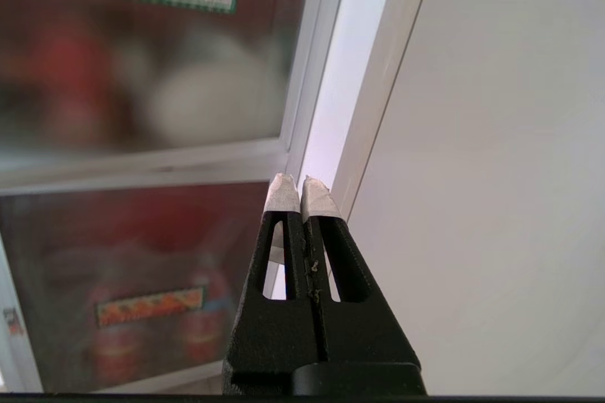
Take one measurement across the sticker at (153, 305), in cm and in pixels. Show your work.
True size: about 26.3 cm
Opposite edges: (97, 315), (203, 298)
Apparent size = sqrt((203 - 97)^2 + (315 - 298)^2) = 107 px
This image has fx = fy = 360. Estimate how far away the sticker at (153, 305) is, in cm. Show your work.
Depth = focal length * true size / apparent size = 360 * 26.3 / 107 = 88.5 cm
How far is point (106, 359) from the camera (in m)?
0.97
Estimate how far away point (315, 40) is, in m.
0.67
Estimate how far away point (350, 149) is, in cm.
64.4
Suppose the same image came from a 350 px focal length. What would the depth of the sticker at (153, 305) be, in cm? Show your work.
Depth = focal length * true size / apparent size = 350 * 26.3 / 107 = 86.0 cm
